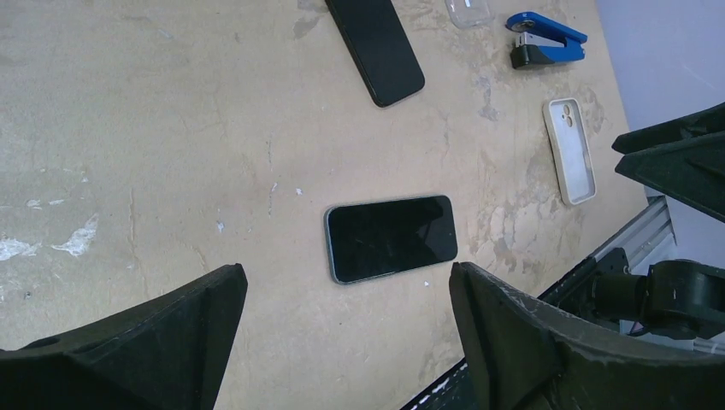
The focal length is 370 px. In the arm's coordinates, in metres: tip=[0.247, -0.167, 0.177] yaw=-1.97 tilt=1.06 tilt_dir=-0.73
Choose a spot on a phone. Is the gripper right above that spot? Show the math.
Phone: at (391, 237)
Going straight down, the gripper lands at: (251, 264)
Offset right in the picture ~ 0.131 m
Offset up in the picture ~ 0.027 m
Picture right, in the arm's axes = (cos(yaw), sin(yaw)) = (cos(-1.97), sin(-1.97)) = (-0.389, -0.921)
Picture up, in the arm's axes = (-sin(yaw), cos(yaw)) = (0.921, -0.389)
Move = offset right * picture right + offset up * picture up = 0.131 * (-0.389, -0.921) + 0.027 * (0.921, -0.389) = (-0.026, -0.131) m
New position = tip + move = (0.247, -0.167) + (-0.026, -0.131) = (0.221, -0.298) m
Length of the move = sqrt((-0.026)**2 + (-0.131)**2) = 0.134 m
Lined up (within 0.02 m)? 0.134 >= 0.02, so no
